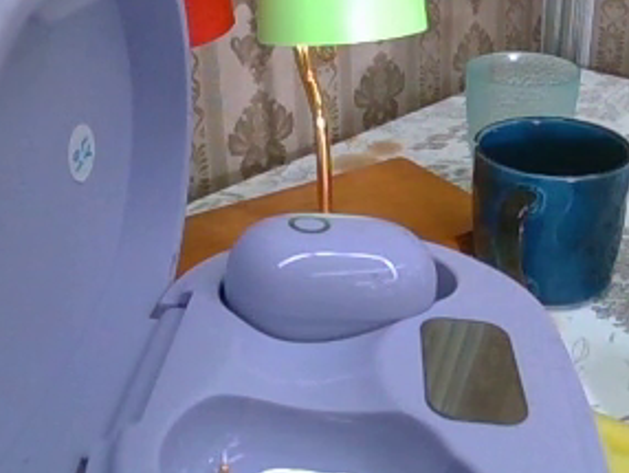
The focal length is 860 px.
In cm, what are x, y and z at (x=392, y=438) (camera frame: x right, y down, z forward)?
(0.7, 1.8, 7.9)

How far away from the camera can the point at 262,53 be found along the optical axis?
25.66 inches

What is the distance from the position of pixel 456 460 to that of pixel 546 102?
0.501 m

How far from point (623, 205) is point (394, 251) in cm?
40.9

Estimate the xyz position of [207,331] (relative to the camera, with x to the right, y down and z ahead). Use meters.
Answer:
(-0.011, 0.010, 0.092)

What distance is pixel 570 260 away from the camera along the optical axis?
472mm

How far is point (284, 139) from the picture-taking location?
27.44 inches

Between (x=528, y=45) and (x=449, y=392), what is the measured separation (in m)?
0.887

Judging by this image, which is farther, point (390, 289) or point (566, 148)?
point (566, 148)

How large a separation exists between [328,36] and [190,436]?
321mm

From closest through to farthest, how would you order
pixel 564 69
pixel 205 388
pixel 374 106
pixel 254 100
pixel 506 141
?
pixel 205 388 → pixel 506 141 → pixel 564 69 → pixel 254 100 → pixel 374 106

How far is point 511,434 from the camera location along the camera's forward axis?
3.04 inches

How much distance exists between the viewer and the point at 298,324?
0.093m

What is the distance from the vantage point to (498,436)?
0.252 feet

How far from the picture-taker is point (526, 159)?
1.712 feet

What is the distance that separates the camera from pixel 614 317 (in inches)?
18.88

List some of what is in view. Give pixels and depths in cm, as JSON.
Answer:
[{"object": "cup", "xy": [522, 89], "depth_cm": 54.1}, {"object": "purple earbud", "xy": [317, 276], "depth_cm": 9.4}, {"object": "mug", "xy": [550, 210], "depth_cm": 45.3}]

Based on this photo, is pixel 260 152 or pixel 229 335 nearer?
pixel 229 335
